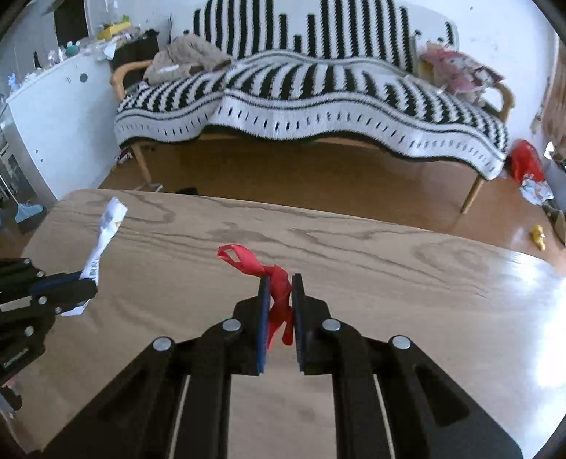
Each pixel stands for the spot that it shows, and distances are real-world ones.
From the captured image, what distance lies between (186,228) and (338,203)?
0.766 metres

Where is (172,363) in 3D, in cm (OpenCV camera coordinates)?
(-3.8, 4.6, 6.1)

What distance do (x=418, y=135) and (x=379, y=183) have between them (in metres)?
0.444

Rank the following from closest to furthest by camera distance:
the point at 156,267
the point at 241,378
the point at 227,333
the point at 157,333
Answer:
the point at 227,333, the point at 241,378, the point at 157,333, the point at 156,267

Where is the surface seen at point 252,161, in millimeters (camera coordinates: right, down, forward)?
(-163, -359, 1151)

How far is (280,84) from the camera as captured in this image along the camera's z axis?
0.592 meters

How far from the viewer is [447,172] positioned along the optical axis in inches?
41.81

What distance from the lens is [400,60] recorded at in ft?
2.462

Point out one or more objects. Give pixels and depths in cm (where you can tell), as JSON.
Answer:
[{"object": "red ribbon scrap", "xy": [276, 280], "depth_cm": 12.1}, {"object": "table", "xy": [408, 280], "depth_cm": 21.1}, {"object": "white cabinet", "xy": [51, 117]}, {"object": "black-and-white striped blanket", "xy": [317, 97], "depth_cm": 58.0}]

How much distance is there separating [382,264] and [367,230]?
0.153ft

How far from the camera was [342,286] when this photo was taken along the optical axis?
0.703 ft

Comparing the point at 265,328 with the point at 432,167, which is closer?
the point at 265,328

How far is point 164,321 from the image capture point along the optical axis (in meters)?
0.194

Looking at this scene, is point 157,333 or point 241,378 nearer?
point 241,378

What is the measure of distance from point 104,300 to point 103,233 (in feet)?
0.506

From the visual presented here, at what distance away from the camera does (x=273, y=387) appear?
0.157 m

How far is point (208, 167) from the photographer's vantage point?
1.144 meters

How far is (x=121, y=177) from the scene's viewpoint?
112.7 cm
